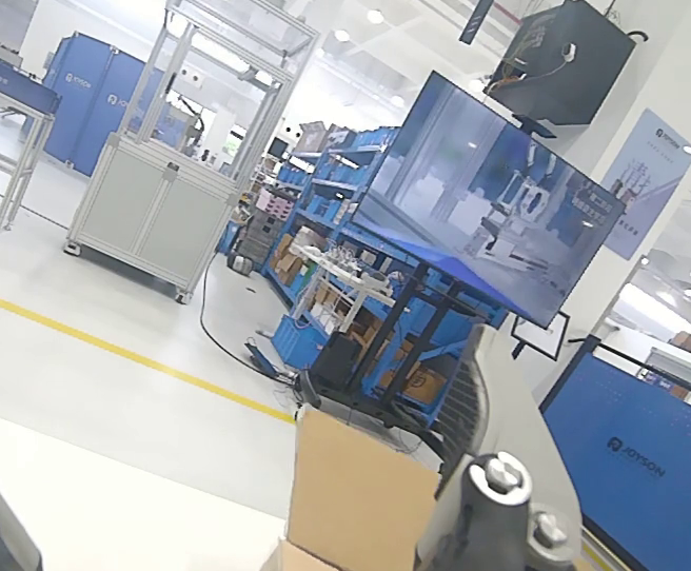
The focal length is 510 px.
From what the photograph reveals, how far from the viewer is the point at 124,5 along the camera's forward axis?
675.9 centimetres

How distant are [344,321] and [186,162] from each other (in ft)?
4.88

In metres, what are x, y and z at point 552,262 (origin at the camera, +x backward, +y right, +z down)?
(-3.210, 1.164, -0.125)

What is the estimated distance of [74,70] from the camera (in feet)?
19.57

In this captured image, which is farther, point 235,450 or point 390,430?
point 390,430

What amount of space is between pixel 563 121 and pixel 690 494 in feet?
8.32

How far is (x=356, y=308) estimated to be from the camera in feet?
10.65

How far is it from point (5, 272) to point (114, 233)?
3.085 ft

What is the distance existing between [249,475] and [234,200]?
6.896ft

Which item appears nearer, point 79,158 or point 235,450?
point 235,450

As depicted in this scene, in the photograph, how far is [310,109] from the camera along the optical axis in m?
7.61

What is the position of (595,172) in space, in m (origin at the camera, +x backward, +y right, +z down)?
(-3.828, 1.653, -0.756)

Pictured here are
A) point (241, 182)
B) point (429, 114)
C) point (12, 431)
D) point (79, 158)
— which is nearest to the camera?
point (12, 431)

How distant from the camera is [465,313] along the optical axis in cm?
336.2

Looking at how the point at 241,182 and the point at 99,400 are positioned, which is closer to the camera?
the point at 99,400

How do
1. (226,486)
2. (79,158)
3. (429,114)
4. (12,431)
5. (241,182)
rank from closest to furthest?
(12,431) < (226,486) < (429,114) < (241,182) < (79,158)

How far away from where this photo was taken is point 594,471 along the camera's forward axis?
3.76 m

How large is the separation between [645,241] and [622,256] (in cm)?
21.4

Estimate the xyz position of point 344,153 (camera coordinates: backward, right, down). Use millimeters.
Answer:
(-6124, -15, -1546)

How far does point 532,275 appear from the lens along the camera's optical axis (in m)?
3.18

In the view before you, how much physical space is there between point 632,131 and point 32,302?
12.936 feet

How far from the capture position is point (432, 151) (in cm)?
274.9

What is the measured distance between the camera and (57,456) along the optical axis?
0.47 metres
